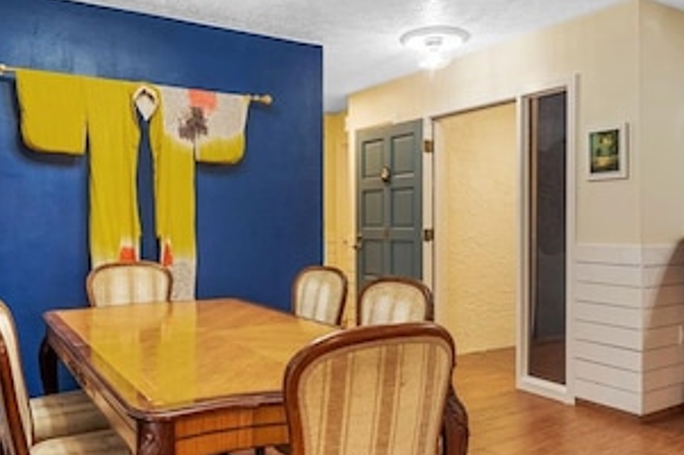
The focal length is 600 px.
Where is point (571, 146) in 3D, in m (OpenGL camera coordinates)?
(1.46, 0.51, -3.85)

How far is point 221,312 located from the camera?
268 cm

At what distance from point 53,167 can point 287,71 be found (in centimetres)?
168

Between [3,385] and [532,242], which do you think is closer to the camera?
[3,385]

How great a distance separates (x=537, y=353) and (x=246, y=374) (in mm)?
3134

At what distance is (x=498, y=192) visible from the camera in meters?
5.43

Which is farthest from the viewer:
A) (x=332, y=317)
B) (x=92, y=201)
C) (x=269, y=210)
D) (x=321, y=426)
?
(x=269, y=210)

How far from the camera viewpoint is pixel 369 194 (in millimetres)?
5661

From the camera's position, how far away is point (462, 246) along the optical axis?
5.26 metres

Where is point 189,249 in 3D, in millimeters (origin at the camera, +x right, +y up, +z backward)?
(-951, -135, -3763)

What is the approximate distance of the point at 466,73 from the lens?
182 inches

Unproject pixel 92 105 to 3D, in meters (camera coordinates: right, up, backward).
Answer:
(-1.43, 0.69, -3.44)

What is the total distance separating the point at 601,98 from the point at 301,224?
82.4 inches

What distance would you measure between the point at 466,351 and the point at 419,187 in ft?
5.06

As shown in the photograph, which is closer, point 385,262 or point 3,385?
point 3,385

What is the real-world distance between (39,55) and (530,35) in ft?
10.1

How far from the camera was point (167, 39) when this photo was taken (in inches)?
149

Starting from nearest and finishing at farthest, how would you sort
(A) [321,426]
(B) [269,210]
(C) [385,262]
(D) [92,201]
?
(A) [321,426] → (D) [92,201] → (B) [269,210] → (C) [385,262]

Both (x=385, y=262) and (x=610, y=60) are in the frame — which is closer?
(x=610, y=60)

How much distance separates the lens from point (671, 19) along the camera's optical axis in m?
3.64

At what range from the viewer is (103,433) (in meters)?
2.01

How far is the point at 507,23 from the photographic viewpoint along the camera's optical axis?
392 cm

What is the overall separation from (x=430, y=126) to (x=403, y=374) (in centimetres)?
390
